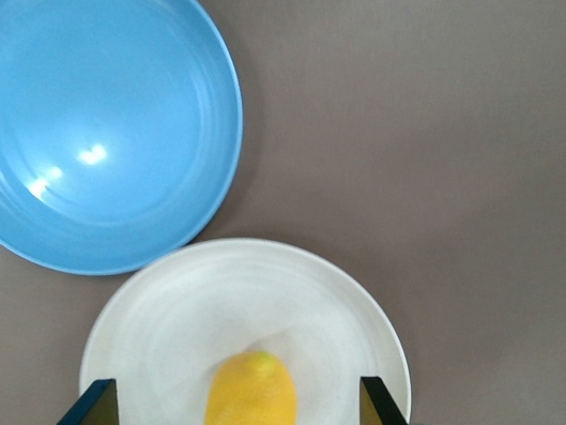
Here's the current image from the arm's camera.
Give a pixel on a yellow lemon, and its distance along the optical axis in centimeters. Format: JSON
=> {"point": [251, 418], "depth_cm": 23.7}
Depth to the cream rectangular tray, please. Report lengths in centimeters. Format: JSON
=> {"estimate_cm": null}
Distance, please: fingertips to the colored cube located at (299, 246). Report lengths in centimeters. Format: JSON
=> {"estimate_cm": null}
